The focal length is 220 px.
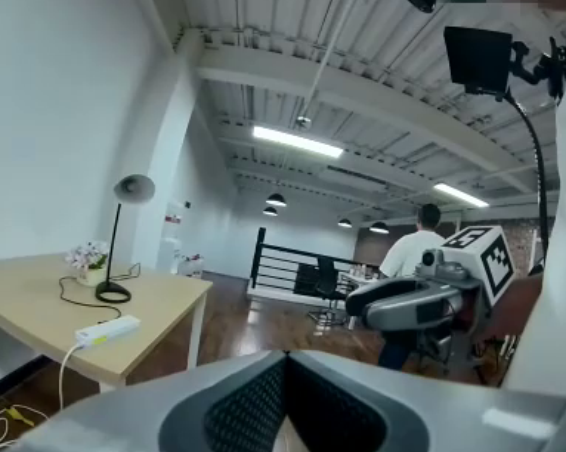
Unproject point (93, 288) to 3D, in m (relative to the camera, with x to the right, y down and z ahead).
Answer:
(-0.713, 0.232, 0.669)

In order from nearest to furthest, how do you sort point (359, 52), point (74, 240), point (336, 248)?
point (74, 240)
point (359, 52)
point (336, 248)

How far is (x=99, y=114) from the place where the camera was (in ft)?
3.655

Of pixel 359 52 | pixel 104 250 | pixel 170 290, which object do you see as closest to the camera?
pixel 104 250

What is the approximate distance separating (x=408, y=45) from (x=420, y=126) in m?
0.802

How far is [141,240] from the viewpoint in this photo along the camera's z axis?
1608 mm

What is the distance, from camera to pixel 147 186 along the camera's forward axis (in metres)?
0.737

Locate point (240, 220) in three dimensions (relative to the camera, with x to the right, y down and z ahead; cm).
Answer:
(-84.5, -10.4, 435.8)

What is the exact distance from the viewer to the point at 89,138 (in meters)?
1.088

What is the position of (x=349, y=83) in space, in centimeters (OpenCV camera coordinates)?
(64.0, -136.9, 191.2)

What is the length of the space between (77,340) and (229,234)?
3999 millimetres

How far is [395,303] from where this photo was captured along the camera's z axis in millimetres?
188

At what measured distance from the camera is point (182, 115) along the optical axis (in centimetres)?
182.5

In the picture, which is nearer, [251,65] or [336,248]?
[251,65]

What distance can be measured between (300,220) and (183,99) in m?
3.159

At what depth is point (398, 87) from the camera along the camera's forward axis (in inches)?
77.75

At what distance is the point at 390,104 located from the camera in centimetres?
194.9

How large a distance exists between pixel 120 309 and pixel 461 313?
854 mm

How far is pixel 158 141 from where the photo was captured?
61.45 inches

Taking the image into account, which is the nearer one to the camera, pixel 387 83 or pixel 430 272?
pixel 430 272

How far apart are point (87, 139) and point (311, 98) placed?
73.98 inches

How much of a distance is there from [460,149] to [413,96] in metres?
0.799

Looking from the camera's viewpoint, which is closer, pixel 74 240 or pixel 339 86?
pixel 74 240
